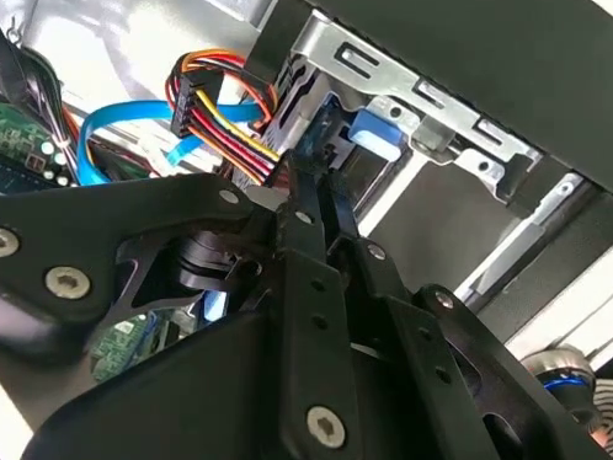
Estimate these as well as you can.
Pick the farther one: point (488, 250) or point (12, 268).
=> Looks like point (488, 250).
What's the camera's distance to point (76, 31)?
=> 10.9 in from the camera.
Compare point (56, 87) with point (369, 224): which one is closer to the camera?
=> Closer: point (369, 224)
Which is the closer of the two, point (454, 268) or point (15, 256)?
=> Going with point (15, 256).
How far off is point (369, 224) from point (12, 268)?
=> I'd say 5.0 in.
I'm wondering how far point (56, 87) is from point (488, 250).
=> The distance is about 8.1 in.
